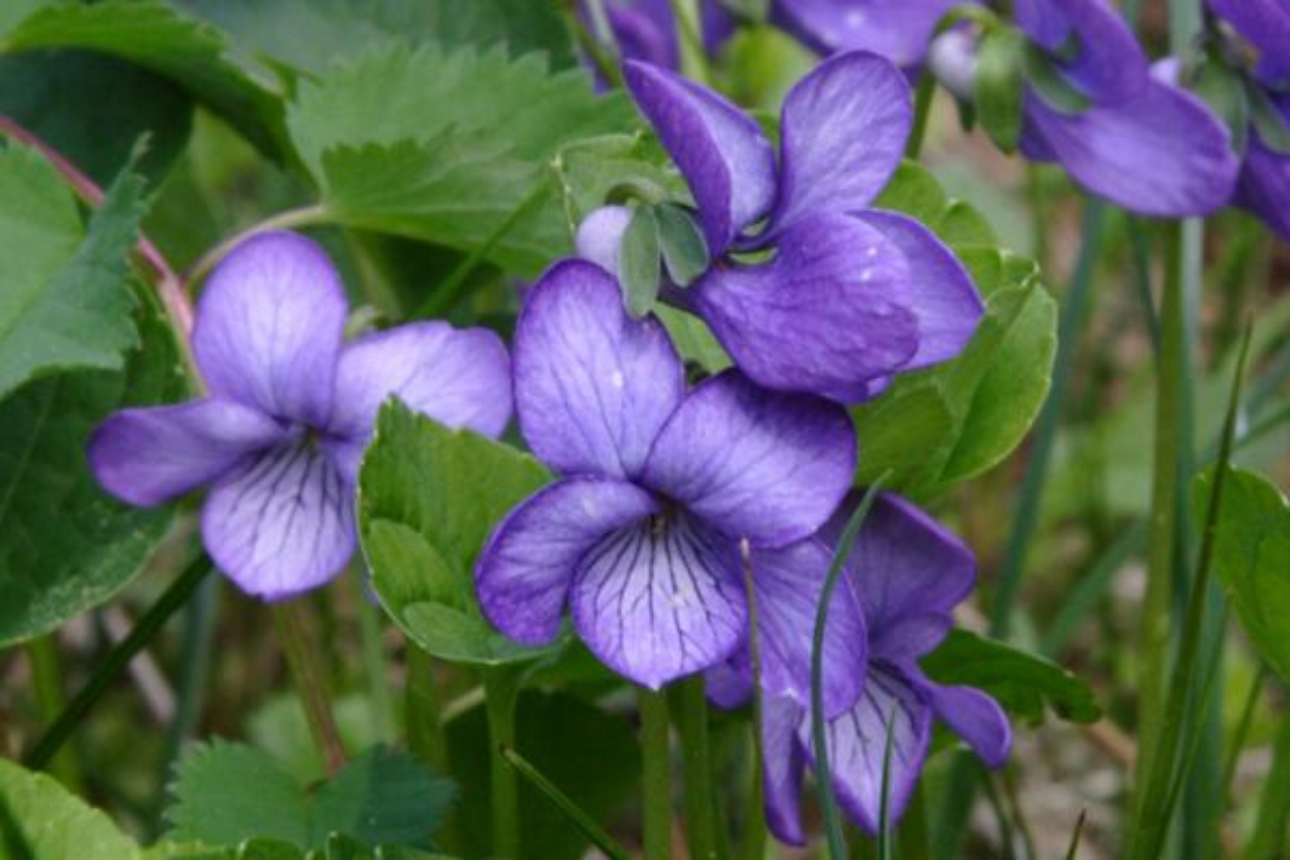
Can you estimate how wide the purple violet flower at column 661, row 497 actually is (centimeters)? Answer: About 2.2 centimeters, judging by the image.
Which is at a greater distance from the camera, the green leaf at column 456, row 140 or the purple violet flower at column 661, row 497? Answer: The farther one is the green leaf.
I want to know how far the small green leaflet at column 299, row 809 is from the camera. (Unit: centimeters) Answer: It's about 23.0 centimeters away.
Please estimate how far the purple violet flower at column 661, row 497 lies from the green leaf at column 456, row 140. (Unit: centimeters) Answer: The distance is about 4.4 centimeters.
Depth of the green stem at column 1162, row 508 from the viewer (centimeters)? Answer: Approximately 25.9 centimeters.
